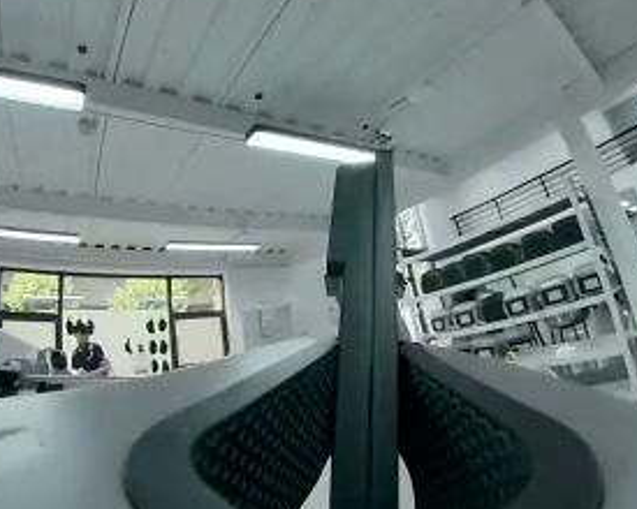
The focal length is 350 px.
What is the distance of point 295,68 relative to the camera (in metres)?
2.080

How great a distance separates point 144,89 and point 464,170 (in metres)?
3.183

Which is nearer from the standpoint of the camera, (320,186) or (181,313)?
(320,186)

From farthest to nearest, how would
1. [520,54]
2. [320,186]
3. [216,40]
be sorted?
[320,186], [520,54], [216,40]

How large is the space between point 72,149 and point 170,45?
4.983 feet

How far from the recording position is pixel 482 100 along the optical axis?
2645 millimetres

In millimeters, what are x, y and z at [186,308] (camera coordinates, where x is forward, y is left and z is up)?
(5922, 2201, -943)

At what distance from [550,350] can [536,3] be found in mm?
2799

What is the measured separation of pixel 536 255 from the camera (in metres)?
2.623

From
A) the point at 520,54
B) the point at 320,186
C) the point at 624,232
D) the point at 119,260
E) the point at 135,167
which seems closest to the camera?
the point at 520,54

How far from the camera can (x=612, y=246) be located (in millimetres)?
2393

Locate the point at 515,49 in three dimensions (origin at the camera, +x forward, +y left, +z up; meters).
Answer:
(2.017, -1.432, 1.470)

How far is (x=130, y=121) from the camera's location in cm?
238.9

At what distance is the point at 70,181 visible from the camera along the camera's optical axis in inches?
122.26

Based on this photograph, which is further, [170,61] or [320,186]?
[320,186]

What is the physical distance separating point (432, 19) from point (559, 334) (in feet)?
11.924

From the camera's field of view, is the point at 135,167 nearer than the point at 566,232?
No

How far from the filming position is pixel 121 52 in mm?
1732

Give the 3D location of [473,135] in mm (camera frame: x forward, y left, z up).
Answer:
(3256, -1608, 1210)

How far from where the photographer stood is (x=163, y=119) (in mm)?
2112

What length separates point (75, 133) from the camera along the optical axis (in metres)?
2.405

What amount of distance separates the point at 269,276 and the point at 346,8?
5.218m

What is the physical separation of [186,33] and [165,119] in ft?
1.985
